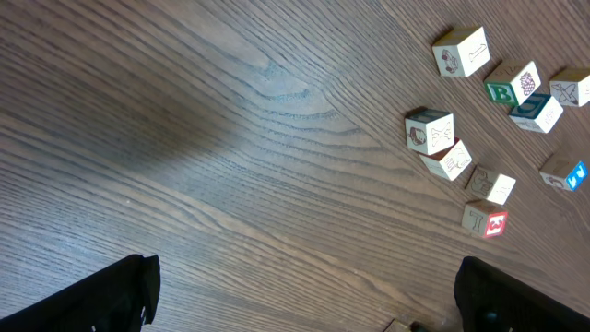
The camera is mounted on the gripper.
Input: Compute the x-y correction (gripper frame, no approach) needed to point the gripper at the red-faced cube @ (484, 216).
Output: Right 20.9cm / down 12.2cm.
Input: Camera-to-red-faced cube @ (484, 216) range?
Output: Approximately 32.9cm.
